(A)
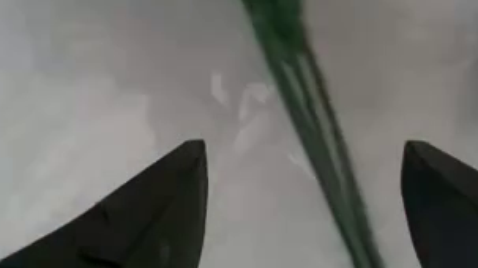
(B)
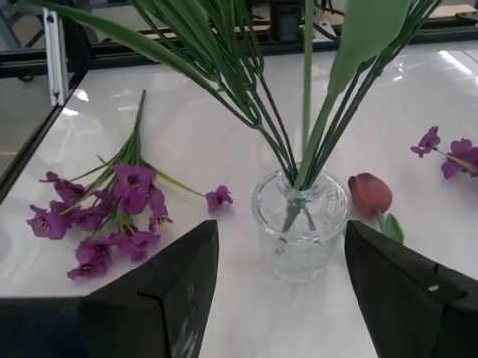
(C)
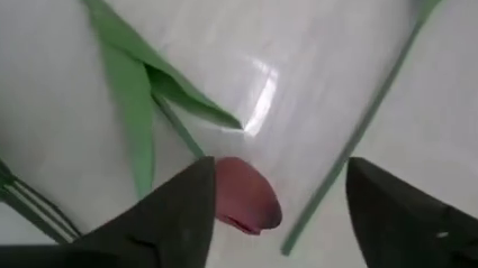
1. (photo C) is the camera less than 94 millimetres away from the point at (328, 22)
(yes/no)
no
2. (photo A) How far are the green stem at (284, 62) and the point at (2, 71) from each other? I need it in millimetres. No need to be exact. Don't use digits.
sixty-two millimetres
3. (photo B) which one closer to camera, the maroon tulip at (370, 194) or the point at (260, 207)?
the point at (260, 207)
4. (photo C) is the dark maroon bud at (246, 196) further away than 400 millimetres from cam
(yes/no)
no
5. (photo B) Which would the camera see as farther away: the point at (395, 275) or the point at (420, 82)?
the point at (420, 82)
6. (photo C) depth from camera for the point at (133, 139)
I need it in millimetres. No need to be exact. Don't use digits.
one hundred eighty-eight millimetres
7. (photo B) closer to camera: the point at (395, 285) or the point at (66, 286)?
the point at (395, 285)
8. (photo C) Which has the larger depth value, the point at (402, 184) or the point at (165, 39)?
the point at (165, 39)
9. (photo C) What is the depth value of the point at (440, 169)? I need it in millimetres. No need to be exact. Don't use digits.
two hundred forty-seven millimetres
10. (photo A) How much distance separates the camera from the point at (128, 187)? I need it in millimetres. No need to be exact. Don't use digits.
eighty-three millimetres
